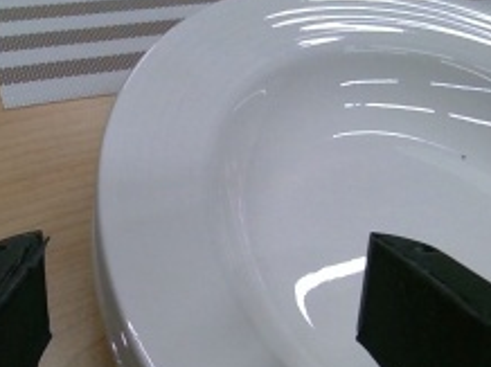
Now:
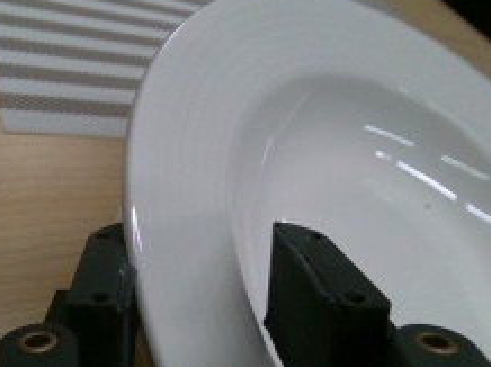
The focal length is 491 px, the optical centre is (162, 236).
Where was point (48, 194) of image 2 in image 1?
[53, 165]
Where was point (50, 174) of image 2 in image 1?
[54, 144]
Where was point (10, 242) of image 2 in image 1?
[18, 220]
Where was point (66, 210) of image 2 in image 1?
[72, 179]
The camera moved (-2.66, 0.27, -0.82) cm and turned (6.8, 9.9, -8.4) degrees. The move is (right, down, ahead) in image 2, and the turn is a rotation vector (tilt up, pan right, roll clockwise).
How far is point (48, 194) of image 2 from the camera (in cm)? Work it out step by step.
Match in image 1: (53, 165)
Lens distortion: small
Without the rotation = (53, 165) rotated by (-6.8, -9.9, 8.4) degrees = (-30, 199)
Shift in x = -30 - 48 = -78 px
Pixels from centre = -30 - 162 = -192 px
Depth = (focal length × move right - pixels from centre × move ahead) / shift = (491 × (-2.66) - (-192) × (-0.82)) / (-78) = (-1306.06 - 157.44) / (-78) = -1463.5 / (-78) = 18.8 cm
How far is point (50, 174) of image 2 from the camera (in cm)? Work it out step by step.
Match in image 1: (54, 144)
Lens distortion: small
Without the rotation = (54, 144) rotated by (-6.8, -9.9, 8.4) degrees = (-25, 178)
Shift in x = -25 - 50 = -75 px
Pixels from centre = -25 - 162 = -187 px
Depth = (focal length × move right - pixels from centre × move ahead) / shift = (491 × (-2.66) - (-187) × (-0.82)) / (-75) = (-1306.06 - 153.34) / (-75) = -1459.4 / (-75) = 19.5 cm
